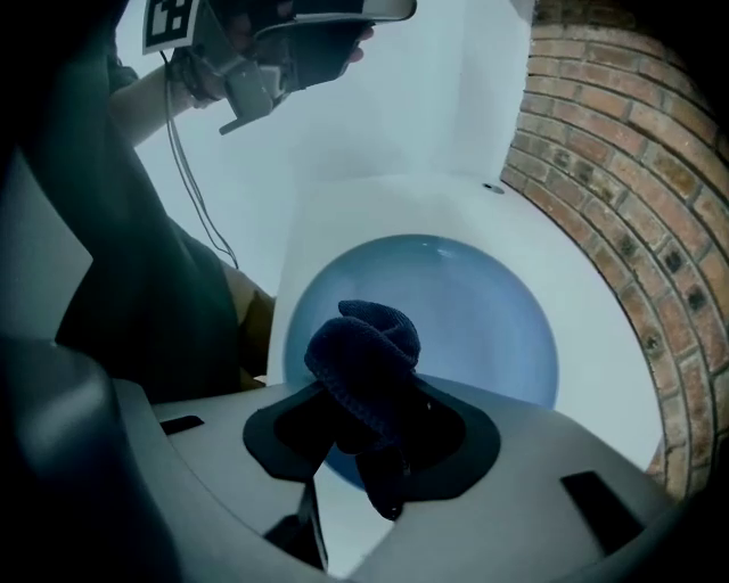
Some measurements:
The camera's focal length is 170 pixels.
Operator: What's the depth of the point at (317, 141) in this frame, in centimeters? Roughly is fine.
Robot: 34 cm
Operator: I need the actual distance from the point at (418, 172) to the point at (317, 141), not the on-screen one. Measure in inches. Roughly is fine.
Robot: 11 in
